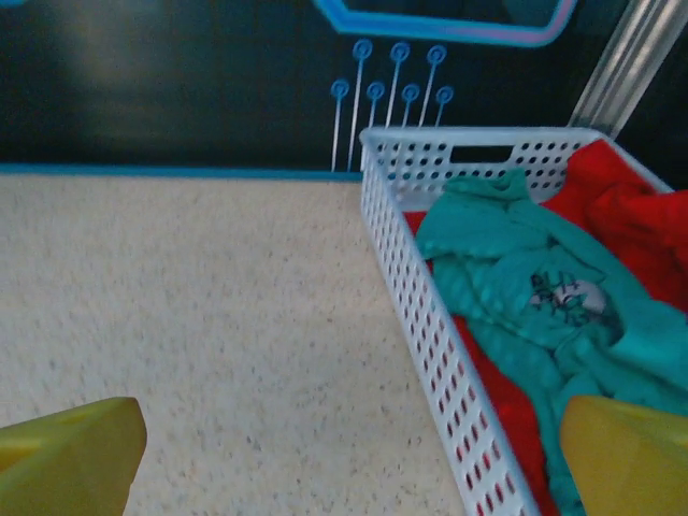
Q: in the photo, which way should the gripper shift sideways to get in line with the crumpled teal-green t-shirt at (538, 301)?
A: right
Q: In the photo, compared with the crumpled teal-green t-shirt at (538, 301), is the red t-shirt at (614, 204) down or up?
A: up
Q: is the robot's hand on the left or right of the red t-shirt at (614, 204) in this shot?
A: left
